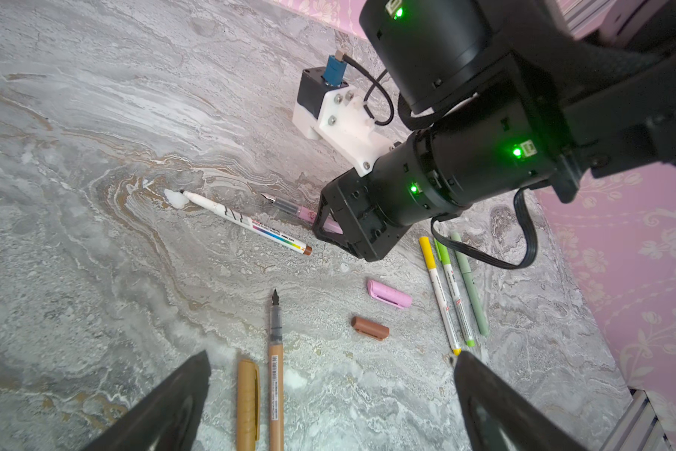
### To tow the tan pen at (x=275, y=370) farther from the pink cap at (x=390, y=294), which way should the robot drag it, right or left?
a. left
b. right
a

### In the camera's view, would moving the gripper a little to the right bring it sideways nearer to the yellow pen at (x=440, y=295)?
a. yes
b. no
a

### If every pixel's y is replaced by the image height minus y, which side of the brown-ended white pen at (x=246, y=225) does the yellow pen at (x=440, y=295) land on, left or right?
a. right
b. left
a

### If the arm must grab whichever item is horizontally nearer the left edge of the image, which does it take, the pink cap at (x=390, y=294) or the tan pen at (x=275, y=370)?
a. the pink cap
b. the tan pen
b

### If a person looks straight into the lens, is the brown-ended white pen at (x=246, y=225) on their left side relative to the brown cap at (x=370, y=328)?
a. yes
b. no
b

